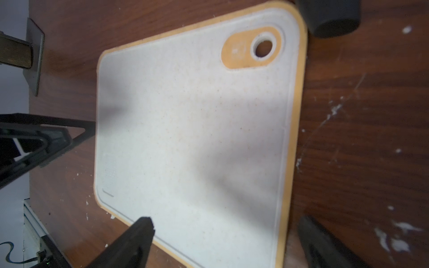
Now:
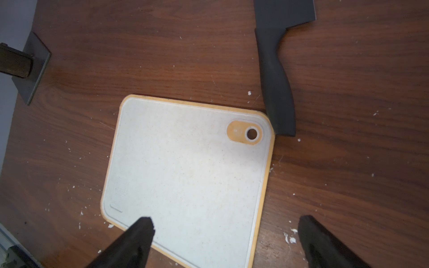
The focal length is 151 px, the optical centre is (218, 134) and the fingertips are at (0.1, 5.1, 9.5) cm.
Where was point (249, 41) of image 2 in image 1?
out of view
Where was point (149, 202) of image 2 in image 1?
[138, 181]
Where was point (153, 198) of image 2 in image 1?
[141, 176]
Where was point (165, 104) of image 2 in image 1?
[140, 48]
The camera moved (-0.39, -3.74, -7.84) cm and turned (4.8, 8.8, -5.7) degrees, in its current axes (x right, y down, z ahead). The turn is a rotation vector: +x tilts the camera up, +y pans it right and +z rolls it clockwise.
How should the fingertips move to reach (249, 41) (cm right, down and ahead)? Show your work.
In image 1: out of view, so can't triangulate
Depth ≈ 19.8 cm
Right of the camera ≈ 4.0 cm
Down from the camera ≈ -11.4 cm
Offset = (right, down, depth) − fingertips = (4.0, -11.4, 19.8) − (0.1, 5.1, 9.5) = (3.9, -16.5, 10.3) cm
Would closing now pinch that exact spot? no
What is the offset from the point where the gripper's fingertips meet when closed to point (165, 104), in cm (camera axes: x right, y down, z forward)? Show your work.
In image 1: (140, 48)
Lens distortion: small
With the camera's turn undone = (140, 48) rotated by (-4.8, -8.8, 5.7) degrees = (122, 48)
Shift in y = 48 − 104 = -56 px
Pixels from centre = 48 − 134 = -86 px
Depth = (focal length × move down − pixels from centre × move ahead) / shift = (151 × (-3.74) − (-86) × (-7.84)) / (-56) = (-564.74 − 674.24) / (-56) = -1238.98 / (-56) = 22.1 cm
Right of the camera ≈ -7.8 cm
Down from the camera ≈ -4.1 cm
Offset = (right, down, depth) − fingertips = (-7.8, -4.1, 22.1) − (0.1, 5.1, 9.5) = (-7.9, -9.2, 12.6) cm
Would closing now pinch that exact spot? no
